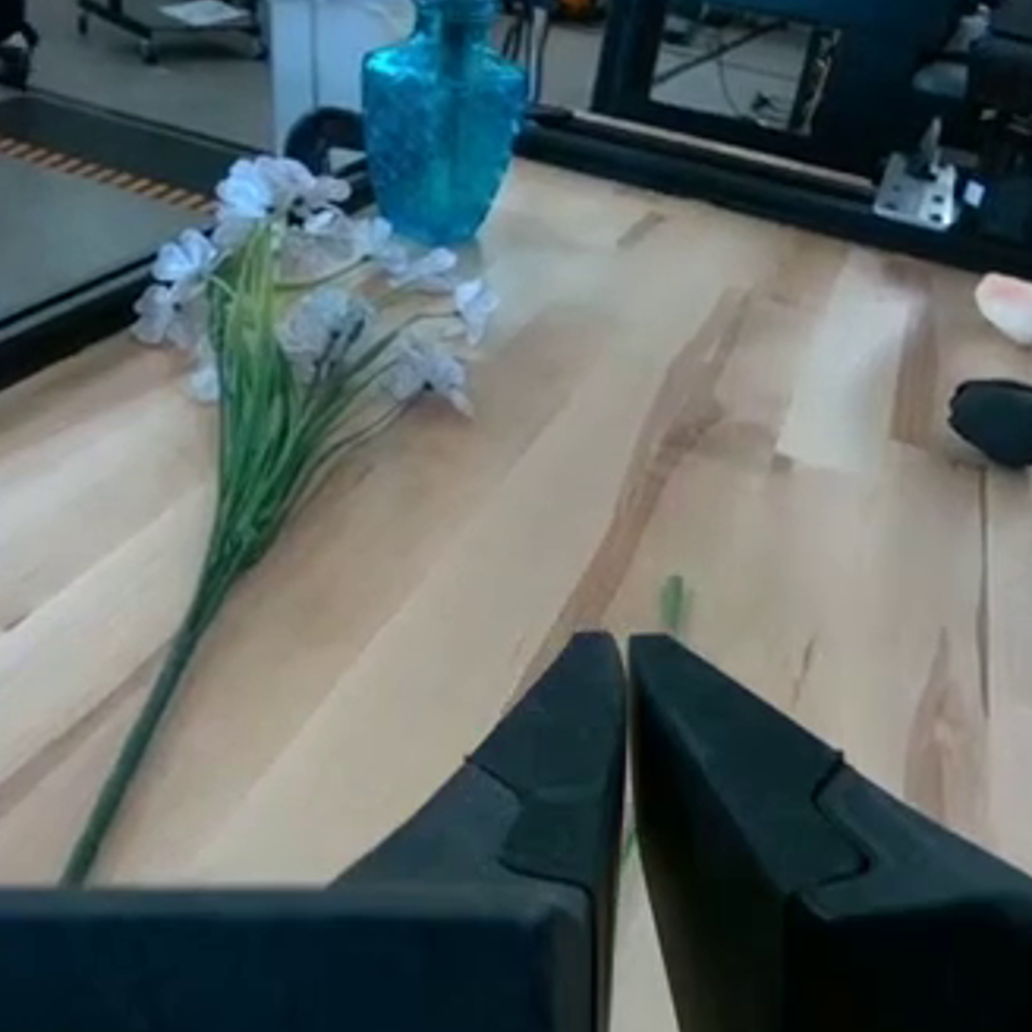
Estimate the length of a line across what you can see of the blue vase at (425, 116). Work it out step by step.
Actual size ≈ 8.4 cm
Opposite edges: (363, 116), (520, 116)
Size in pixels = 520 - 363 = 157 px
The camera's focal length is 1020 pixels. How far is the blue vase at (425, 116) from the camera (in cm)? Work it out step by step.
Depth = focal length × actual size / size in pixels = 1020 × 8.4 / 157 = 54.6 cm
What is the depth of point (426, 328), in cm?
47.4
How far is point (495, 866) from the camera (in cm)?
5.9
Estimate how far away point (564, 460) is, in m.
0.40
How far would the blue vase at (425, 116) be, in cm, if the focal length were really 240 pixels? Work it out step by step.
Depth = focal length × actual size / size in pixels = 240 × 8.4 / 157 = 12.8 cm
